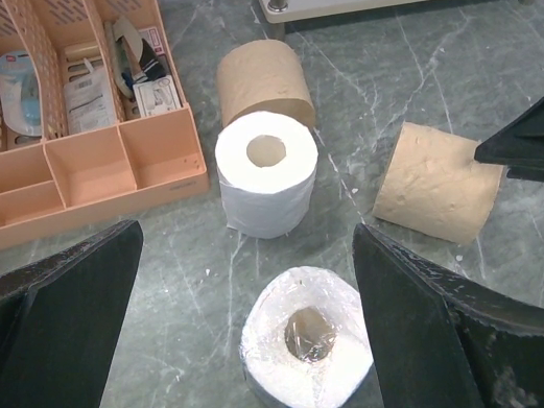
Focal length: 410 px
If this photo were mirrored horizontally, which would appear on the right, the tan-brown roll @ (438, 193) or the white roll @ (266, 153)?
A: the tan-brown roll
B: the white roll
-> B
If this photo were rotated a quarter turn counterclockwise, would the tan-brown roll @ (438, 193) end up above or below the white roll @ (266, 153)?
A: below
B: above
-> B
